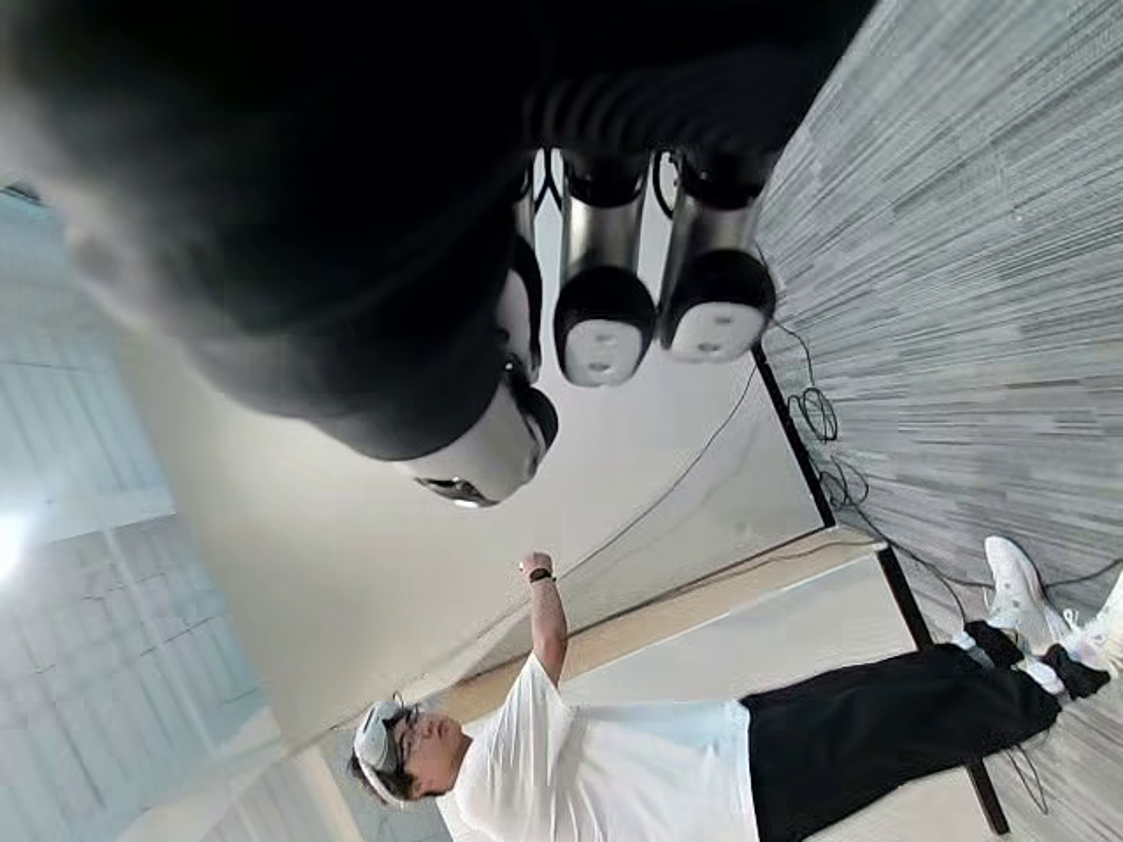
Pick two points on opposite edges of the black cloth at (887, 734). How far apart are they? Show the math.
True size ≈ 49.5 cm
Edges: (751, 775), (1042, 688)
Apparent size = √((1042 − 751)² + (775 − 688)²) = 304 px
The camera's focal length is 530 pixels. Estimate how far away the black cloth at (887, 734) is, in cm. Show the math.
Depth = focal length × true size ÷ apparent size = 530 × 49.5 ÷ 304 = 86.3 cm
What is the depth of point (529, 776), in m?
1.050
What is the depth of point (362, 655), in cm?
202.2
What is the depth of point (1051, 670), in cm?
86.0
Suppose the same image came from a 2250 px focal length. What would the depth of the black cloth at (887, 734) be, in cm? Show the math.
Depth = focal length × true size ÷ apparent size = 2250 × 49.5 ÷ 304 = 366.4 cm
